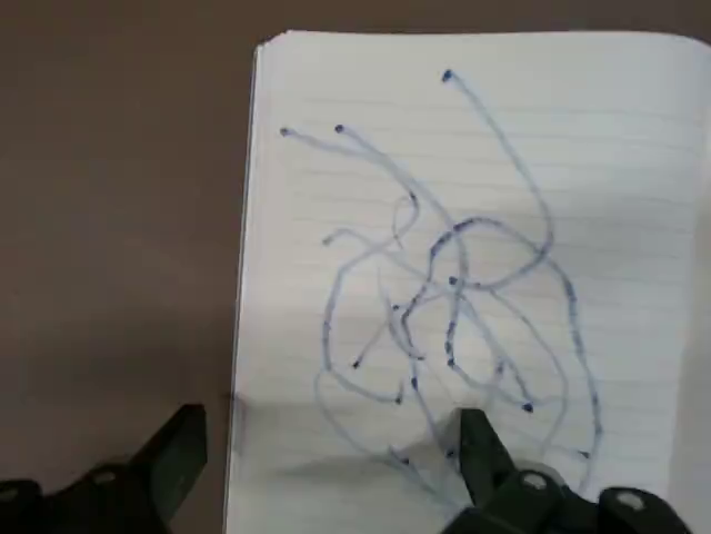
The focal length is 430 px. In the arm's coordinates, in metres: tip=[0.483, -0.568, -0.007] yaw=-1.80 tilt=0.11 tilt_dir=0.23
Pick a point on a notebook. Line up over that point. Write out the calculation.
Notebook: pixel (478, 208)
Where the gripper would land: (334, 413)
Error right in the picture ≈ 0.048 m
Error up in the picture ≈ 0.071 m
Picture right, in the arm's axes = (cos(yaw), sin(yaw)) = (cos(-1.80), sin(-1.80)) = (-0.227, -0.974)
Picture up, in the arm's axes = (-sin(yaw), cos(yaw)) = (0.974, -0.227)
Move = error right × picture right + error up × picture up = 0.048 × (-0.227, -0.974) + 0.071 × (0.974, -0.227) = (0.058, -0.063) m
Target = tip + move = (0.483, -0.568) + (0.058, -0.063) = (0.541, -0.631) m
Distance to move = √(0.058² + (-0.063)²) = 0.086 m
Lined up before the move (within 0.02 m)? 0.086 ≥ 0.02, so no
